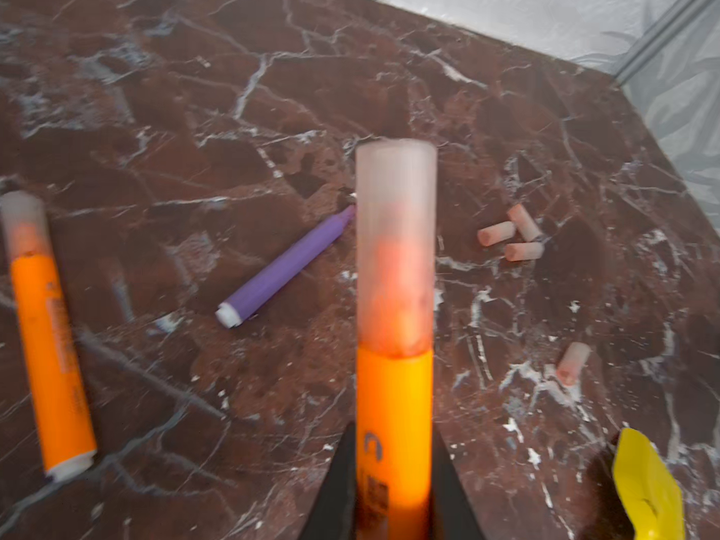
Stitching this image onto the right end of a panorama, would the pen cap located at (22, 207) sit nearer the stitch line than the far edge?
Yes
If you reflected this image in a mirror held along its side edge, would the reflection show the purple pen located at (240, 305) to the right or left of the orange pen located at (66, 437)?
Left
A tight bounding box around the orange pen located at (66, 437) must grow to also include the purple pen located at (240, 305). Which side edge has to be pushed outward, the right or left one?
Right
